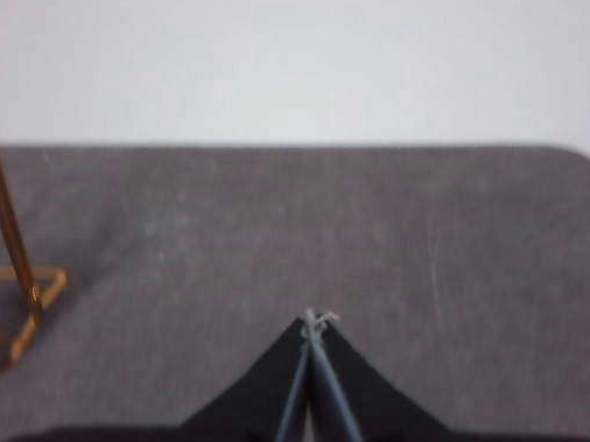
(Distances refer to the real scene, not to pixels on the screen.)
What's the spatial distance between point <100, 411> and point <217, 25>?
53.2 centimeters.
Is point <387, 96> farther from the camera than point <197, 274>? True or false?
True.
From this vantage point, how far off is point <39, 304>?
40.0 centimeters.
